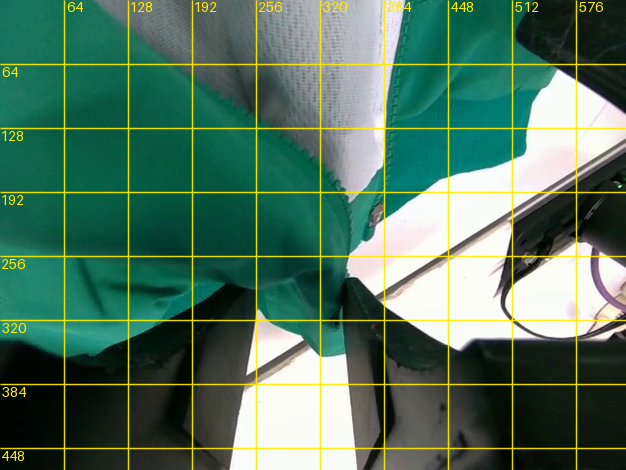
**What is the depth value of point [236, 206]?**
110 mm

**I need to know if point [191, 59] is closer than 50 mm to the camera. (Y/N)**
N

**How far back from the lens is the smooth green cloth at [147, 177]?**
103 mm

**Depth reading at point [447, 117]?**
170 mm

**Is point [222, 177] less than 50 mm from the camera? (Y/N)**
N

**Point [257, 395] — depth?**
256 mm

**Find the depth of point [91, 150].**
97 mm

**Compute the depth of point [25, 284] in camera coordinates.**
127 mm

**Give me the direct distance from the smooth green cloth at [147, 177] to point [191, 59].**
35 mm

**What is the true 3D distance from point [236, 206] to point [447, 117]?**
111 mm

